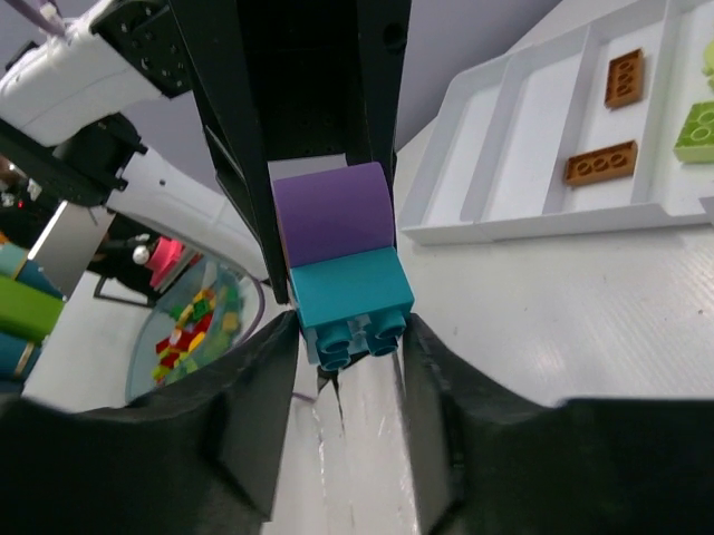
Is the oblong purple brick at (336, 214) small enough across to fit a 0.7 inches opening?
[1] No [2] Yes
1
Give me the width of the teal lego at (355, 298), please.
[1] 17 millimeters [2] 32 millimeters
2
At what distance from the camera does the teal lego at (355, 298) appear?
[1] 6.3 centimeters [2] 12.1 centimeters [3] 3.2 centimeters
2
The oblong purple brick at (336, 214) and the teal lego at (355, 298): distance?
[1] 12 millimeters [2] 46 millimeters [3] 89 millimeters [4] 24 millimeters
4
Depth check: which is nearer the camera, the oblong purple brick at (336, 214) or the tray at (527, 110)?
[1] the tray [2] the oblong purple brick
2
